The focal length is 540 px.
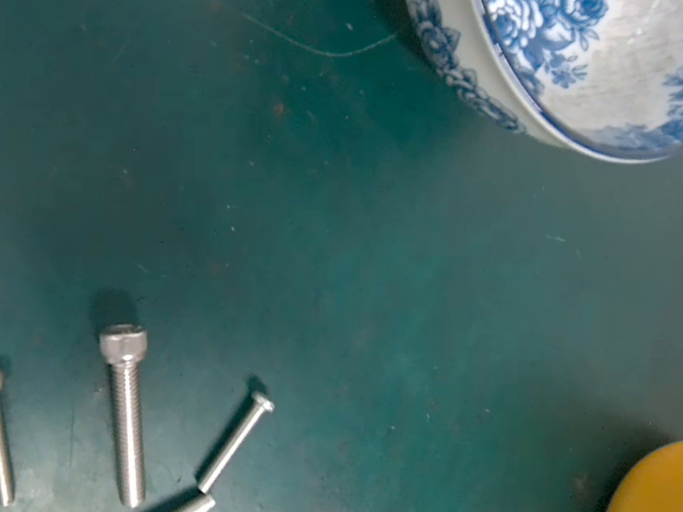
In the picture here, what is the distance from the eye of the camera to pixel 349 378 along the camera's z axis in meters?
0.179

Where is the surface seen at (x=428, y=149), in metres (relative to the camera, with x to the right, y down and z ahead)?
(0.026, -0.032, 0.193)

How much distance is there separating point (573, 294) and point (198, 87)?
15.8 cm

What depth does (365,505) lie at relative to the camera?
184 millimetres

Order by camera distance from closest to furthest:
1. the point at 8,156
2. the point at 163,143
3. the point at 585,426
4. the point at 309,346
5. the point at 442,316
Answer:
the point at 8,156 < the point at 163,143 < the point at 309,346 < the point at 442,316 < the point at 585,426

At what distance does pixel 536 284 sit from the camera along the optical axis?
22.0 cm

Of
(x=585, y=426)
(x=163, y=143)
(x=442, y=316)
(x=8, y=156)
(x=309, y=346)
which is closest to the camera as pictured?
(x=8, y=156)

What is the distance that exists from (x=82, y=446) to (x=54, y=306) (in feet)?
0.124

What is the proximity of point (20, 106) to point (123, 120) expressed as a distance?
1.06 inches

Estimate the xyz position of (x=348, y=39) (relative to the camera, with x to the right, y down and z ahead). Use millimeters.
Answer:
(0, -62, 175)

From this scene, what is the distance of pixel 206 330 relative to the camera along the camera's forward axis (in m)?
0.153

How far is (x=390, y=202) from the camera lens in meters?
0.185

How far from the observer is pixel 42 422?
129mm

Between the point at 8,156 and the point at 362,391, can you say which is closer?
the point at 8,156

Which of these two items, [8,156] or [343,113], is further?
[343,113]

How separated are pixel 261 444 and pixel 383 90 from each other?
111 millimetres

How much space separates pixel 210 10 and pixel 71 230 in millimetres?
70

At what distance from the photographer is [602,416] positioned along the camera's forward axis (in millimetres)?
240

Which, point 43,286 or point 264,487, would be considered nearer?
point 43,286

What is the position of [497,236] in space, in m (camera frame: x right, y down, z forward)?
(0.051, -0.006, 0.209)

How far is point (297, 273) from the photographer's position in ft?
0.552

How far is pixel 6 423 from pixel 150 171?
0.075 metres

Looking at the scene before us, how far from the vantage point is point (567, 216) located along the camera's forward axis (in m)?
0.226
